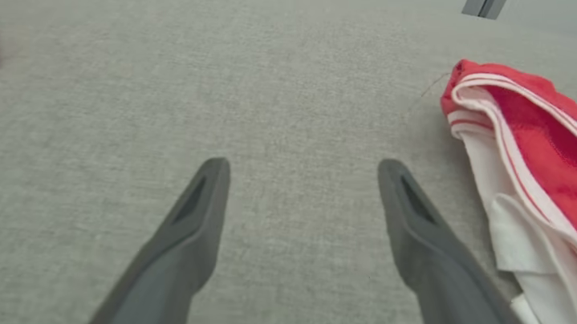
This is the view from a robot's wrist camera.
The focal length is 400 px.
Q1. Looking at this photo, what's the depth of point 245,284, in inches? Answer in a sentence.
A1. Point 245,284 is at a depth of 5.5 inches.

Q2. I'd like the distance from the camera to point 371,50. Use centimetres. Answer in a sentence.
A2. Point 371,50 is at a depth of 26.5 centimetres.

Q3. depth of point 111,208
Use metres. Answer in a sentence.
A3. From the lens, point 111,208 is about 0.159 metres away.

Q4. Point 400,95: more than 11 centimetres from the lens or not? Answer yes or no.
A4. yes

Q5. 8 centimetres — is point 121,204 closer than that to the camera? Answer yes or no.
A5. no

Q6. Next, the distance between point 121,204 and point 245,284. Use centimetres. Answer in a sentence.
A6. From point 121,204 to point 245,284 it is 6.0 centimetres.

